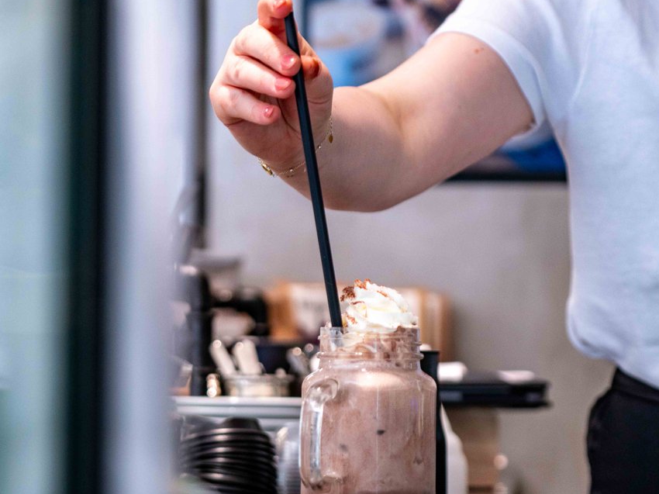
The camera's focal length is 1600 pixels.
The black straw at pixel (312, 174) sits 40.7 in from the camera.
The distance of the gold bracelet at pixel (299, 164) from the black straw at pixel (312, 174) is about 3.3 in.
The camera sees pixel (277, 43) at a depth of 39.4 in.
